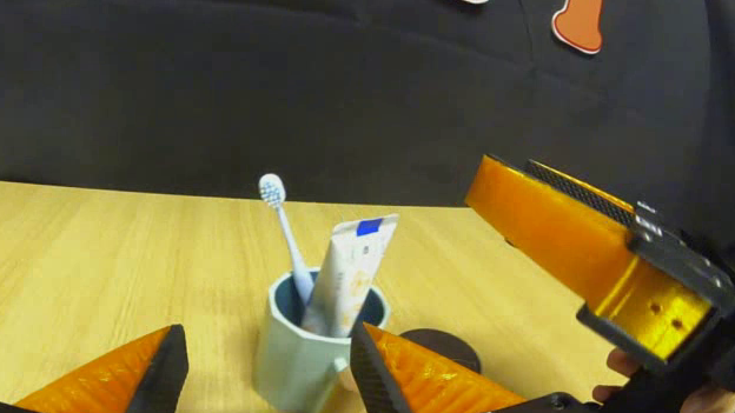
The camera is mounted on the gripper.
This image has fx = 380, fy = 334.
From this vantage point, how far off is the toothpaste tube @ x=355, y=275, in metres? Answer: Looks like 0.198 metres.
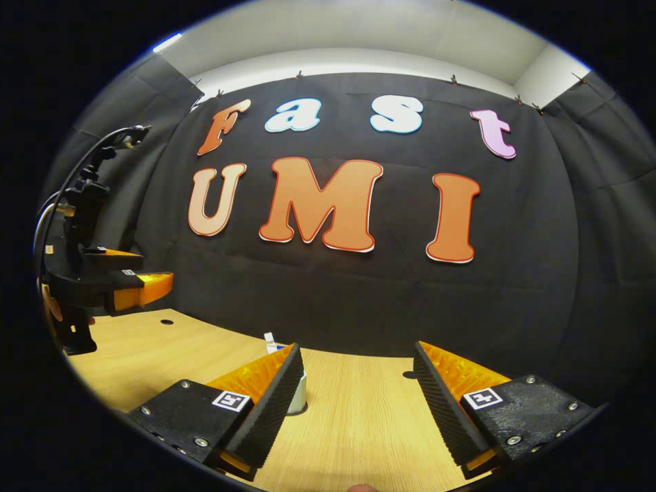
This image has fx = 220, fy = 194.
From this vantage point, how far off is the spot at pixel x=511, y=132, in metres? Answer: Looks like 0.516 metres.
